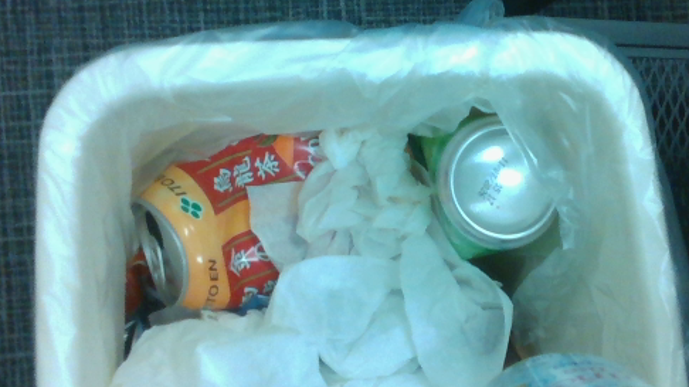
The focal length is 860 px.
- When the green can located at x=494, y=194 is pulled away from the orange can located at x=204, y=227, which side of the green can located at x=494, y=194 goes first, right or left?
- right
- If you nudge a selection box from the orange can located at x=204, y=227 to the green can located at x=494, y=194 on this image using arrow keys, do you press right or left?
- right
